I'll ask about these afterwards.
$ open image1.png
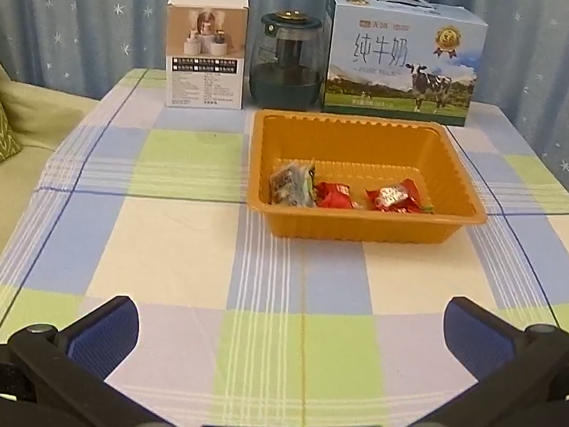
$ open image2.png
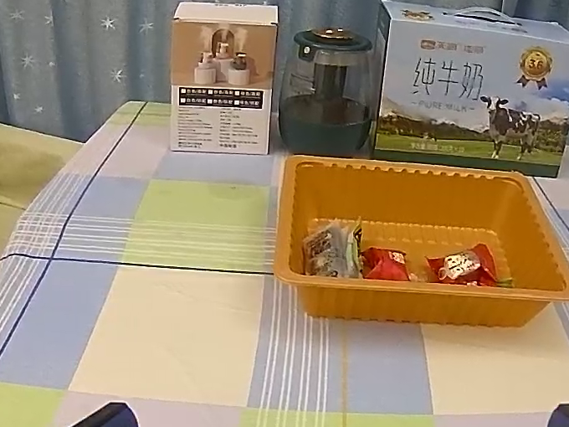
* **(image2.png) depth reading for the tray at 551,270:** 584 mm
